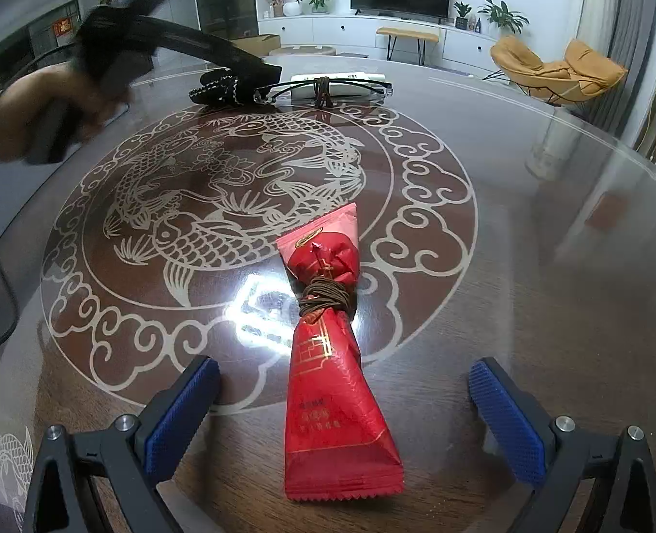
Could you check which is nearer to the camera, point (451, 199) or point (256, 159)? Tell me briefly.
Of point (256, 159) and point (451, 199), the one nearer the lens is point (451, 199).
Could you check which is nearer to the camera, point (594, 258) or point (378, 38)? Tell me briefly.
Of point (378, 38) and point (594, 258), the one nearer the lens is point (594, 258).
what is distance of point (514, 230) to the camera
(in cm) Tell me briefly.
Point (514, 230) has a depth from the camera of 15.5 cm.
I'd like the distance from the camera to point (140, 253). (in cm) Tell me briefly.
The range from the camera to point (140, 253) is 15.6 cm.
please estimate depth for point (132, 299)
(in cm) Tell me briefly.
From the lens, point (132, 299) is about 13.6 cm away.
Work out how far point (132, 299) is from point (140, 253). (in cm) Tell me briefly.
A string stretched from point (132, 299) to point (140, 253) would measure 3.3 cm.
